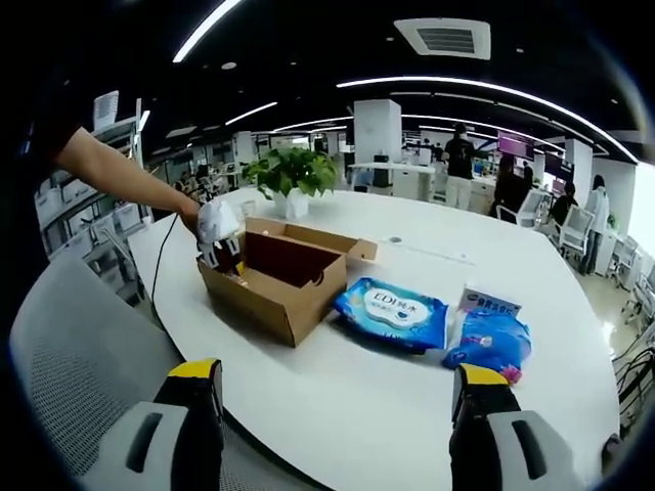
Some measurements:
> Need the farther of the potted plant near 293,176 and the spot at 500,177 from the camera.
the spot at 500,177
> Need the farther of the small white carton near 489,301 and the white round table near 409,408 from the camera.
the small white carton
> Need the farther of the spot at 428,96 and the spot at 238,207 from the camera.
the spot at 428,96
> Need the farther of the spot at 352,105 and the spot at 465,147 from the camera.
the spot at 352,105
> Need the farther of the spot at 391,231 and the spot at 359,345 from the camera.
the spot at 391,231
